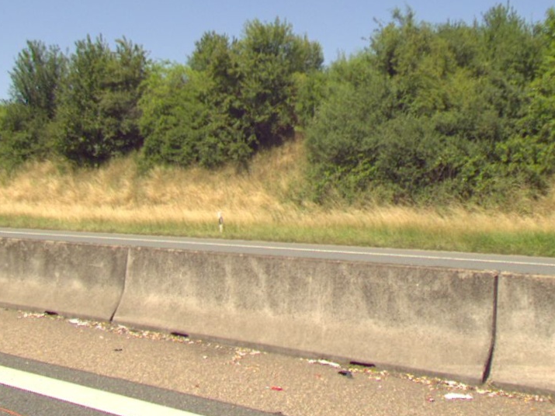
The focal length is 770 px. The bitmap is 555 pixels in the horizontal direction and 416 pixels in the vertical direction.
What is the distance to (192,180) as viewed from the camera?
38918mm

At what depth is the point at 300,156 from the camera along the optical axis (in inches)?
1463

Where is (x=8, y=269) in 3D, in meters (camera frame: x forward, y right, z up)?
(9.27, -3.25, -0.72)

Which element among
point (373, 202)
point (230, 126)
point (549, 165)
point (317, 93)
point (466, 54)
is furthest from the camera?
point (230, 126)

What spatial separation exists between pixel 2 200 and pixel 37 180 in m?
2.42

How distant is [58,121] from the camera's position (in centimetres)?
4996

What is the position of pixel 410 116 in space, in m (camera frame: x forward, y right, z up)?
(31.58, 5.37, 3.67)

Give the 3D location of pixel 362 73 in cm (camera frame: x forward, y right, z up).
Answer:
(3419, 376, 581)

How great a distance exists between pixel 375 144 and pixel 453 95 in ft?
11.9

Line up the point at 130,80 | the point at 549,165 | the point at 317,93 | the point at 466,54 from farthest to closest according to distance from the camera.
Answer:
the point at 130,80 → the point at 317,93 → the point at 466,54 → the point at 549,165

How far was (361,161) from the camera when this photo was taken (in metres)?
31.5

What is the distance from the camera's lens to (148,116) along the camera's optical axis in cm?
4272

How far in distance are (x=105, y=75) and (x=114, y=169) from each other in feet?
20.3

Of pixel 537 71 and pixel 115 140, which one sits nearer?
pixel 537 71

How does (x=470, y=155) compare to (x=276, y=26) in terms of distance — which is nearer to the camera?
(x=470, y=155)

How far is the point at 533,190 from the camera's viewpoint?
89.5ft

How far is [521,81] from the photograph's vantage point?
29920 mm

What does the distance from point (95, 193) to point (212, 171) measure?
6958mm

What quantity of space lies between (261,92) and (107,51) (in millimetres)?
13923

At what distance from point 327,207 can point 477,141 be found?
630 cm

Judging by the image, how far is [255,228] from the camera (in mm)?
29347

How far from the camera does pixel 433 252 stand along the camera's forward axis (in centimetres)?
2369
